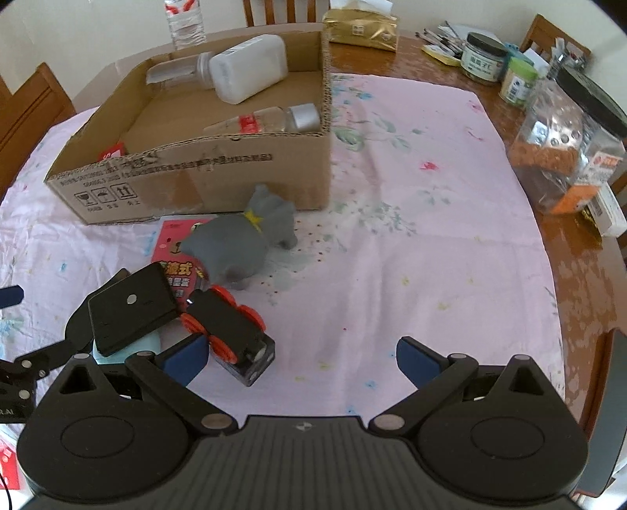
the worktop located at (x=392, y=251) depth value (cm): 21.0
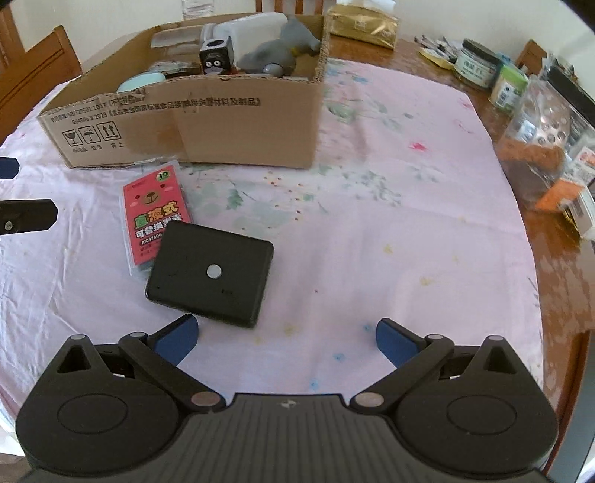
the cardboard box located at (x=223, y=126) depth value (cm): 16.8
